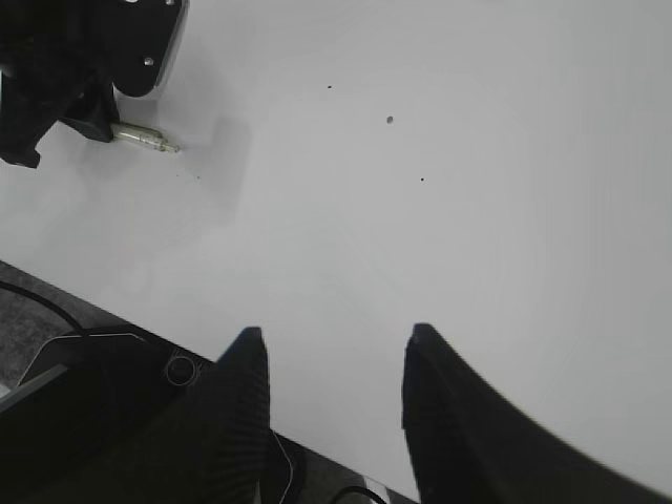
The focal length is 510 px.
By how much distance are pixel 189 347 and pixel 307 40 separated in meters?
0.274

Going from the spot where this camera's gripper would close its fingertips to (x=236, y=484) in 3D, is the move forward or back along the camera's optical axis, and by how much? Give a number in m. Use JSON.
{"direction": "back", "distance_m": 0.033}

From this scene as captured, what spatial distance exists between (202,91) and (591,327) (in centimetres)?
36.3

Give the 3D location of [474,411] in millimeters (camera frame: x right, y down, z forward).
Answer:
(21, 28, 81)

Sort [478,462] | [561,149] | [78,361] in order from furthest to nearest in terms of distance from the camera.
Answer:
[78,361]
[561,149]
[478,462]

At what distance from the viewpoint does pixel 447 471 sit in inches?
3.28

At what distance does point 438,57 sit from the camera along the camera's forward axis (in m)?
0.447

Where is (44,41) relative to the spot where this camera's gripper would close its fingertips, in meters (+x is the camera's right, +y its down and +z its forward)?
(-0.155, -0.127, 0.156)

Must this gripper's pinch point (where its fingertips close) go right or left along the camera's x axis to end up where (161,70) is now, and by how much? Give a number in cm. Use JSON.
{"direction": "left", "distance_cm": 10.3}

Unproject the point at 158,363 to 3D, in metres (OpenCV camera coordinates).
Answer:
(-0.361, 0.265, 1.040)

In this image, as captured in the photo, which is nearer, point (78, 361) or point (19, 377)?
point (78, 361)

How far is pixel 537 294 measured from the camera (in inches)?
15.60

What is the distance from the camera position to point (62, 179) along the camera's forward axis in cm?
41.7

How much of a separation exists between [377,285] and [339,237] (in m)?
0.048

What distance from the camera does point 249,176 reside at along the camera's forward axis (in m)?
0.419

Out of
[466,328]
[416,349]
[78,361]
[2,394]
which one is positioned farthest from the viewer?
[2,394]

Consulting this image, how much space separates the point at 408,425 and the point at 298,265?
0.293 meters

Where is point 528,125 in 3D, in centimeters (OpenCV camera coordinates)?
(15.9, -8.9, 43.2)

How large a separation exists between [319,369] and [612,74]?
0.348 meters

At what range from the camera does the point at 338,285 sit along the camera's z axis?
39.8 cm

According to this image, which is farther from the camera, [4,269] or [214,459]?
[4,269]

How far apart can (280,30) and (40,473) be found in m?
0.552

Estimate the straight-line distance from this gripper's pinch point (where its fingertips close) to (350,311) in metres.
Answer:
0.274

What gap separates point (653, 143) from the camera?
16.84 inches

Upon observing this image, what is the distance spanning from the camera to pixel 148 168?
42.0 centimetres

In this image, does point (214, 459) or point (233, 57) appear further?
point (233, 57)

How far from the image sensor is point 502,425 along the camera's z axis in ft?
0.254
